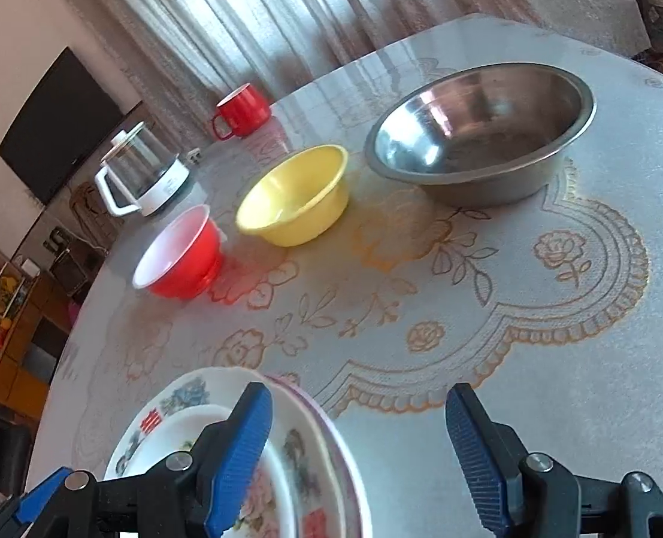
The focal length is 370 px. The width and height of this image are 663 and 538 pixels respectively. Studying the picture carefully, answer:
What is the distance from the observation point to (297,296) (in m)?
0.279

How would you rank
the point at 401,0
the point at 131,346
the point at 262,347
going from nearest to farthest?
the point at 262,347 < the point at 131,346 < the point at 401,0

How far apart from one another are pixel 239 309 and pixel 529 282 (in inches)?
9.03

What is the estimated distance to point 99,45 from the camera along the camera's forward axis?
4.716ft

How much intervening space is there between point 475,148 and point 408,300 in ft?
0.470

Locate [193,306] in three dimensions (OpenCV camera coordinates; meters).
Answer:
(-0.142, 0.037, 0.358)

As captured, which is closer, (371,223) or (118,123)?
(371,223)

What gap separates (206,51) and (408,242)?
179.0cm

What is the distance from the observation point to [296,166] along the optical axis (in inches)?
13.70

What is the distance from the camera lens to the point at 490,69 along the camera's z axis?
0.243 metres

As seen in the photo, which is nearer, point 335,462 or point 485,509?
point 485,509

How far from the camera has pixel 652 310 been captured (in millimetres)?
131

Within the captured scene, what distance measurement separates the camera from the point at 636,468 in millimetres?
95

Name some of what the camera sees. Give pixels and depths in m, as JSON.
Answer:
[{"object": "plates", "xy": [315, 472], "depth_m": 0.134}]

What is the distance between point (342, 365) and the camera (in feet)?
0.704

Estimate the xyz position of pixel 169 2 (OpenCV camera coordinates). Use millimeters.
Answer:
(-811, -1308, 1315)

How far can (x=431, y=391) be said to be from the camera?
0.174 metres

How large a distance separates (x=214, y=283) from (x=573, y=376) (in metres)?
0.322
